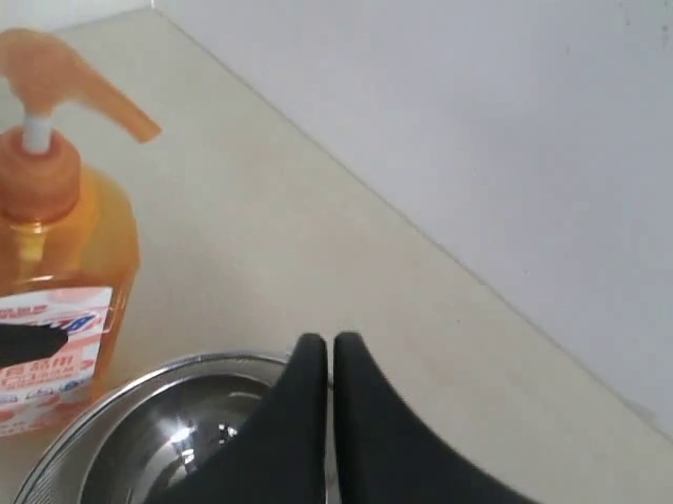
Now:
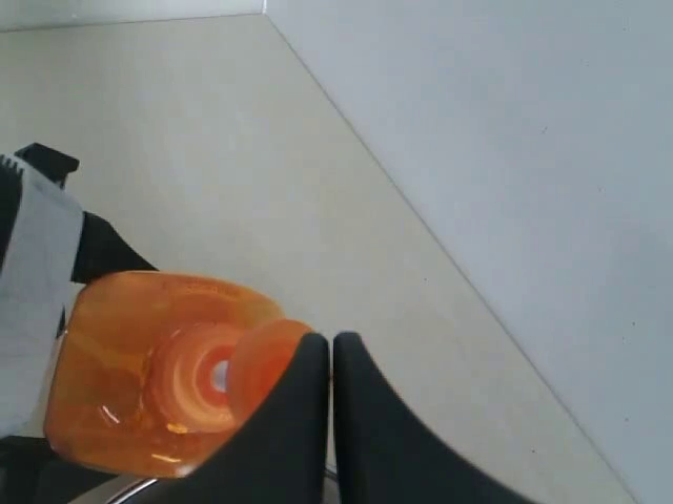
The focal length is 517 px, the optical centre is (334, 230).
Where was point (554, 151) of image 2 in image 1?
[409, 61]
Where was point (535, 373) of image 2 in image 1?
[445, 262]
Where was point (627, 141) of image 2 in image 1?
[456, 33]
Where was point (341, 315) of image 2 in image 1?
[266, 252]
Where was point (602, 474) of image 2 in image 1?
[511, 326]
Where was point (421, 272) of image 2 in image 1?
[333, 203]
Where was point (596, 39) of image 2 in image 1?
out of view
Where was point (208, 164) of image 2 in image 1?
[118, 151]
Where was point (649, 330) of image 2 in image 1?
[513, 190]
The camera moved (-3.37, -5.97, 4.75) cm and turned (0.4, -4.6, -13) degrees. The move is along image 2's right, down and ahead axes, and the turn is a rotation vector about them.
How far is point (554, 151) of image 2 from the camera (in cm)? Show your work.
Same point in image 1: (409, 61)
Lens distortion: small
Without the rotation = (409, 61) rotated by (-0.4, 4.6, 13) degrees = (488, 88)
Shift in x = 488 − 554 = -66 px
Pixels from centre = 488 − 334 = 154 px
Depth = (focal length × move right − pixels from centre × move ahead) ÷ shift = (517 × (-3.37) − 154 × 4.75) ÷ (-66) = (-1742.29 − 731.5) ÷ (-66) = -2473.79 ÷ (-66) = 37.5 cm
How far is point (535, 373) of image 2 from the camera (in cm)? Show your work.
Same point in image 1: (445, 262)
Lens distortion: small
Without the rotation = (445, 262) rotated by (-0.4, 4.6, 13) degrees = (478, 296)
Shift in y = 296 − 373 = -77 px
Pixels from centre = 296 − 230 = 66 px
Depth = (focal length × move down − pixels from centre × move ahead) ÷ shift = (517 × (-5.97) − 66 × 4.75) ÷ (-77) = (-3086.49 − 313.5) ÷ (-77) = -3399.99 ÷ (-77) = 44.2 cm
